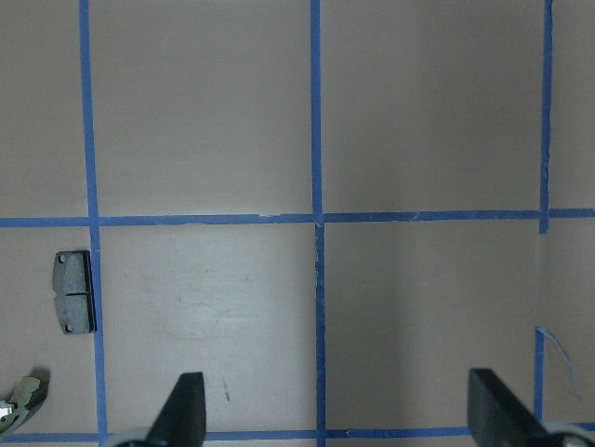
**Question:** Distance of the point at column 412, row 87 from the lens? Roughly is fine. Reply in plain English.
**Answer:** 454 millimeters or so.

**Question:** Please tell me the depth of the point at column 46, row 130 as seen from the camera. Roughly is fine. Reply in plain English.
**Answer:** Looks like 454 millimeters.

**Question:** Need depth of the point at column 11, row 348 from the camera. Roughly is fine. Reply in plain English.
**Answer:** I'd estimate 469 millimeters.

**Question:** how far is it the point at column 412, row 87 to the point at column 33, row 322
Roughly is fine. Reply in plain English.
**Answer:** Around 479 millimeters.

